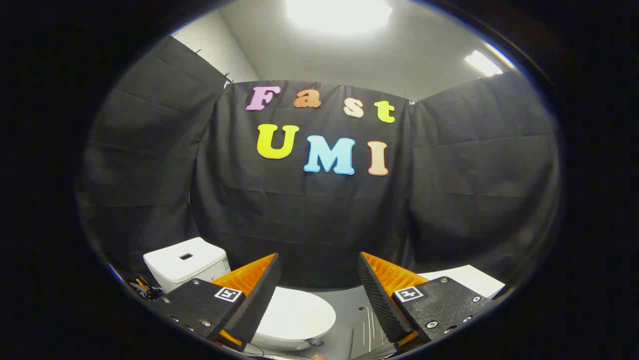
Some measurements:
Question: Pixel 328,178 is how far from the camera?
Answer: Somewhere near 116.0 centimeters.

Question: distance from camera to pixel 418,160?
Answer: Roughly 104.2 centimeters from the viewpoint.

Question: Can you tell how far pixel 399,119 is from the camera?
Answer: The camera is 122.5 centimeters from pixel 399,119.

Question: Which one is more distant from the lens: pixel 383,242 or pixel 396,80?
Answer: Pixel 396,80 is further.

